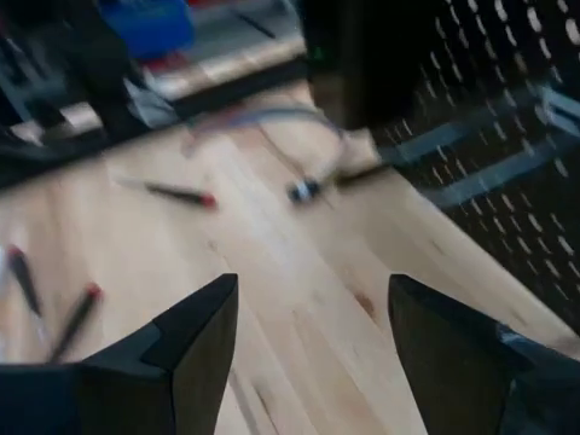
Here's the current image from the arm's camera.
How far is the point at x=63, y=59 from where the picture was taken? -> 47.6 cm.
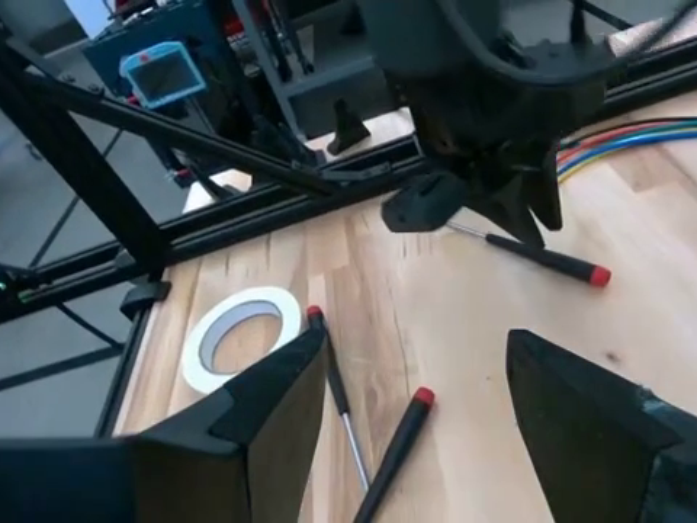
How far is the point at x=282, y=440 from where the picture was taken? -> 7.1 cm.
